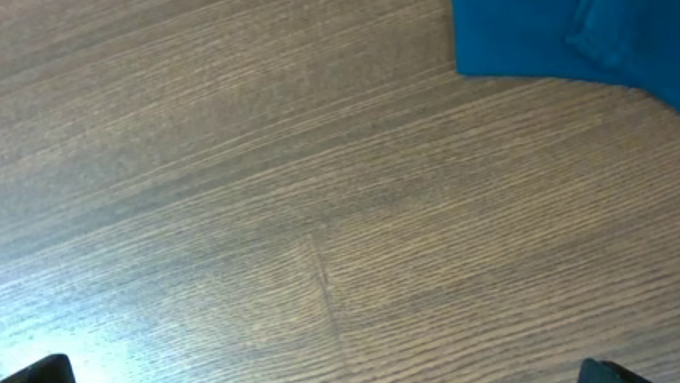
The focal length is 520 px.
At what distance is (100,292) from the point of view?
0.974ft

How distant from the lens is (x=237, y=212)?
29.5 cm

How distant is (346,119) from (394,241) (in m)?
0.08

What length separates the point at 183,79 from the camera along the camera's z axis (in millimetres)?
327

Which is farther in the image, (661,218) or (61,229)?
(61,229)

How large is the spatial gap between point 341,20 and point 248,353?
20.1 cm

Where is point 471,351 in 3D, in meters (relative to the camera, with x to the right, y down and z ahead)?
(0.064, 0.078, 0.251)

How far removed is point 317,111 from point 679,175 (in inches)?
7.53

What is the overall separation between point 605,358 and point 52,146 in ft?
1.11

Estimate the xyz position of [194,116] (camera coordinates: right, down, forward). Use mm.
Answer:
(-89, -46, 318)

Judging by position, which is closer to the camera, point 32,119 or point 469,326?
point 469,326

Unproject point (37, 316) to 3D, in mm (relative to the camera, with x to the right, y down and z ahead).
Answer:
(-177, 73, 300)

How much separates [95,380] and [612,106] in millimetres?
315

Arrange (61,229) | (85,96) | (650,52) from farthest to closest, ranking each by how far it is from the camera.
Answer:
(85,96)
(61,229)
(650,52)

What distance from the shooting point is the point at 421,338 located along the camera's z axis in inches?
10.13

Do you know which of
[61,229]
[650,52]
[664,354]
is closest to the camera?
[664,354]

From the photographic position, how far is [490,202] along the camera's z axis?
0.27m

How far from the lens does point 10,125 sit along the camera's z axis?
343 millimetres

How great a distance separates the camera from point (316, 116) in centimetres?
30.3

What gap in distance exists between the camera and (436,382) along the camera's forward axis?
0.25 meters

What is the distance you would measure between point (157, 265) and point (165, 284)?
0.01 m

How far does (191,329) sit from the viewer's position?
0.28m

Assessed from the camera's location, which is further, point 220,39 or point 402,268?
point 220,39
